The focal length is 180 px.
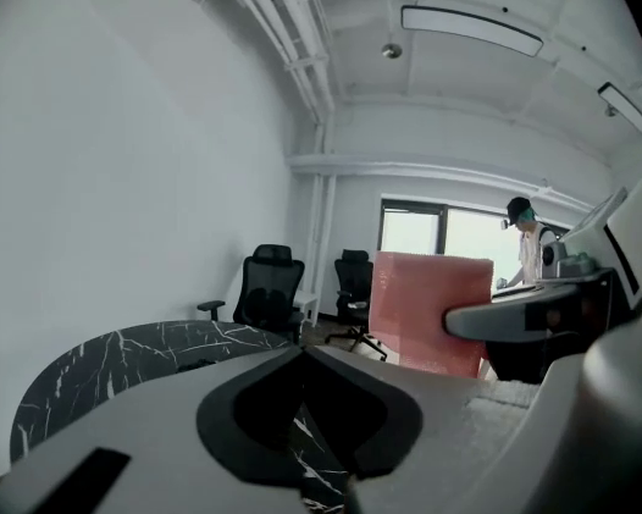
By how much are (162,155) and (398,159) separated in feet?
6.551

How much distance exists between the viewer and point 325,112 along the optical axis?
199.4 centimetres

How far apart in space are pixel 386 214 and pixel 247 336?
2.359 metres

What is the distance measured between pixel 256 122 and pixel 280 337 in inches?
67.86

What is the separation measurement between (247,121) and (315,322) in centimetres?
235.2

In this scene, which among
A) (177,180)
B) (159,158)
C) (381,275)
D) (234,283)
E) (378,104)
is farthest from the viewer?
(378,104)

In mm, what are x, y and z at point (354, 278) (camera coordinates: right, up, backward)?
(388, -254, -2112)

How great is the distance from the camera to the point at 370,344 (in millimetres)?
1854

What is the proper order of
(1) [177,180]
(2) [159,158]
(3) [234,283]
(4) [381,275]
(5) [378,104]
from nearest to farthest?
(4) [381,275], (2) [159,158], (1) [177,180], (3) [234,283], (5) [378,104]

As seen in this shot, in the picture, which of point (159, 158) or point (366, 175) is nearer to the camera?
point (159, 158)

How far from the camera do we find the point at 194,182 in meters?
0.913

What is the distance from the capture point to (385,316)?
17.4cm

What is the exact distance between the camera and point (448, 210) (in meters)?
2.266

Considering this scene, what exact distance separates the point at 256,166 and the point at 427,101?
246.3 cm

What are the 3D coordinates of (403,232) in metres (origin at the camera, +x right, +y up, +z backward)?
(1.138, 0.331, -2.441)

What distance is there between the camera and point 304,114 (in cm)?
216.6

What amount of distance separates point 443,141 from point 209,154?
261.6cm

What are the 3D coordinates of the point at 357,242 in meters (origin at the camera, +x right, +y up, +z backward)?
(0.457, 0.185, -2.319)

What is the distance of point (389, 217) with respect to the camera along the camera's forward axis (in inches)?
96.72

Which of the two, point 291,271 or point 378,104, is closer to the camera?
point 291,271

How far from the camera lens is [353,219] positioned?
91.01 inches

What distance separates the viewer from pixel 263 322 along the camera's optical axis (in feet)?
4.321

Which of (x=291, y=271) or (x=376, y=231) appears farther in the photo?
(x=376, y=231)
